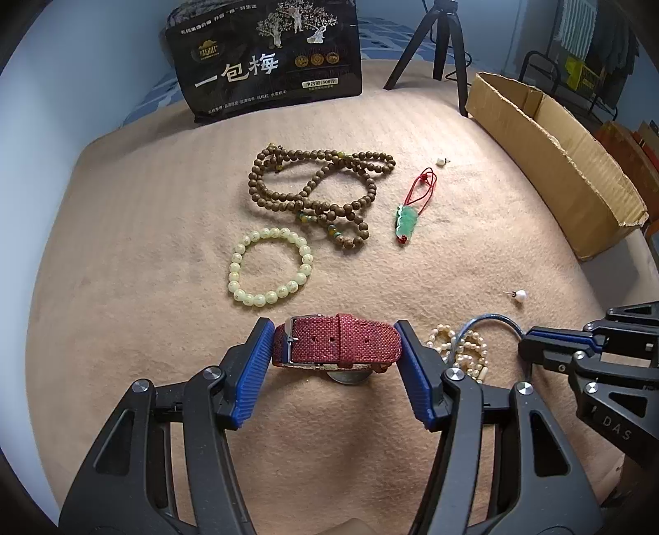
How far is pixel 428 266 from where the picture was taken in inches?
6.48

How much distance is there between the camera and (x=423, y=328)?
0.474 ft

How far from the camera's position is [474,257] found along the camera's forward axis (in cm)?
16.6

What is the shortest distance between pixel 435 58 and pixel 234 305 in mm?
464

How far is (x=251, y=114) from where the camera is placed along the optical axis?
11.00 inches

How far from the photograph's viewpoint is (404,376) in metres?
0.094

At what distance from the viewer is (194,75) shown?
8.81 inches

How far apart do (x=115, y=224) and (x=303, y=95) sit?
27.8 cm

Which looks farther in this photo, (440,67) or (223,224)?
(440,67)

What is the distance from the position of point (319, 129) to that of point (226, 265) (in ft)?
0.575

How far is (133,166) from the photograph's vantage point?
250 millimetres

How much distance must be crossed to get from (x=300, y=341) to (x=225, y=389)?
0.115ft

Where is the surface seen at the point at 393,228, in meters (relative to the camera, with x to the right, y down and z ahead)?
(0.046, -0.023, 0.182)

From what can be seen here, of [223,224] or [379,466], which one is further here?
[223,224]

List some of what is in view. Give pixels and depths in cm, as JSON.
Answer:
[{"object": "red watch", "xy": [342, 346], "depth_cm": 8.9}, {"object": "beads", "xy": [316, 194], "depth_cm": 20.3}]

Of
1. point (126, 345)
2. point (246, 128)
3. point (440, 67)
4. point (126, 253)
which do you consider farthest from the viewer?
point (440, 67)

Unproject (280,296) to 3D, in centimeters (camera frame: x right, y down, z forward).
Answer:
(-3.1, 2.3, 15.7)

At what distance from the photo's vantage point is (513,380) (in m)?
0.121
